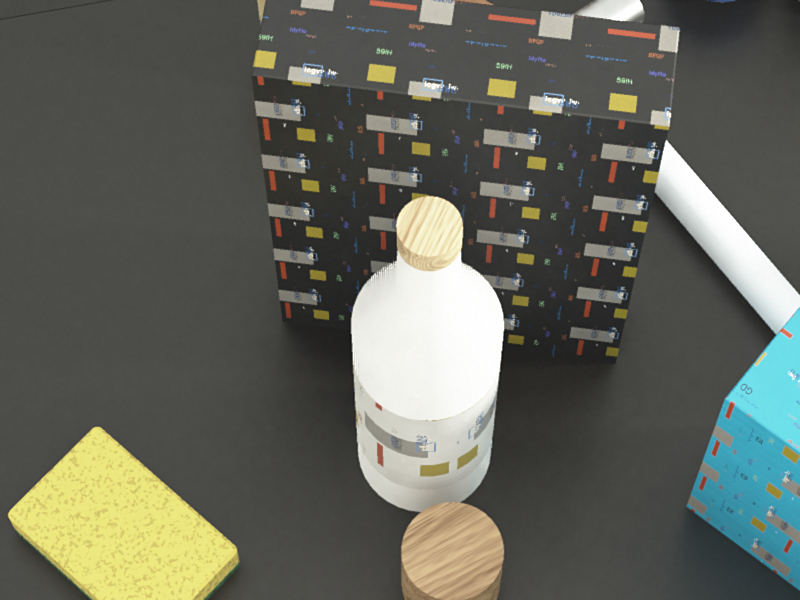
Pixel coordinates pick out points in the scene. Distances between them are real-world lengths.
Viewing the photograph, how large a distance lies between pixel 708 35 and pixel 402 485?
36.2 cm

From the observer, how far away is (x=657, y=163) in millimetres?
1106

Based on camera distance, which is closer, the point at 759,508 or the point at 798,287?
the point at 759,508

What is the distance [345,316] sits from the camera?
133.5cm

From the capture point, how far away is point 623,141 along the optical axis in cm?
109.0

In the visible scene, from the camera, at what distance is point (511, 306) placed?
128.8 centimetres

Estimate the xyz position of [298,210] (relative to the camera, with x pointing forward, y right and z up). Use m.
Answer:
(1.211, -0.053, 0.047)

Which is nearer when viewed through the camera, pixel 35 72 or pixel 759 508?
pixel 759 508

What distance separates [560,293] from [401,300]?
18.2cm

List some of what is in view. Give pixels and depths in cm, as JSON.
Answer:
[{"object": "cylinder", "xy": [451, 555], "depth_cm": 123.9}, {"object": "sponge", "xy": [121, 528], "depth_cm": 127.7}]

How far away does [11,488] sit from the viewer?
51.83 inches

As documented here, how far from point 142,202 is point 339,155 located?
10.72 inches

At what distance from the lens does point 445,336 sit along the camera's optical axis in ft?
3.65

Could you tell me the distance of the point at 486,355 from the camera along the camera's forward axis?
3.741 feet

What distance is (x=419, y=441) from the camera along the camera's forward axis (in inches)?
47.33

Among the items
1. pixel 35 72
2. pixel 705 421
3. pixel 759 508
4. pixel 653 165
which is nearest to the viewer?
pixel 653 165

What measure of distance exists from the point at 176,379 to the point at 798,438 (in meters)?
0.38

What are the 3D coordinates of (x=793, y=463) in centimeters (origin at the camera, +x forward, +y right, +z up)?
(115.7, 19.7, -8.2)
